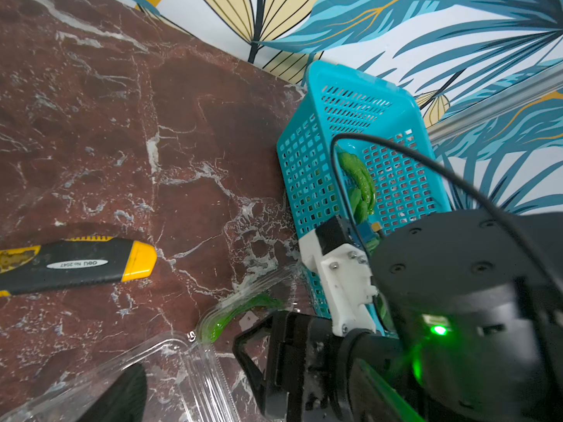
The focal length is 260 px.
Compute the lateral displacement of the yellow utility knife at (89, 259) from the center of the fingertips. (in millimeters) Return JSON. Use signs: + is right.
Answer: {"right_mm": -120}
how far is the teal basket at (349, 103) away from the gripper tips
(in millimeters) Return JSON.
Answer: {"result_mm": 364}
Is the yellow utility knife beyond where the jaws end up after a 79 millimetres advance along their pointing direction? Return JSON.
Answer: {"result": true}
